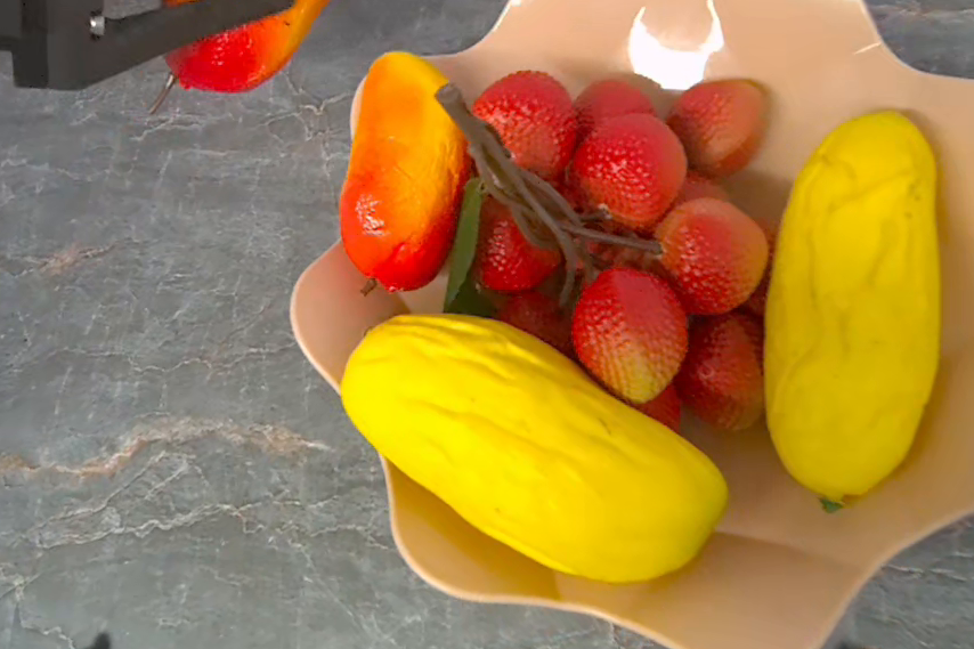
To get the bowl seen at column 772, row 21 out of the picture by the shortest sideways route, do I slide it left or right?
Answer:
Right
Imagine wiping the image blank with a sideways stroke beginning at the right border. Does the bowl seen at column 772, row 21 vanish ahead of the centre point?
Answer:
Yes
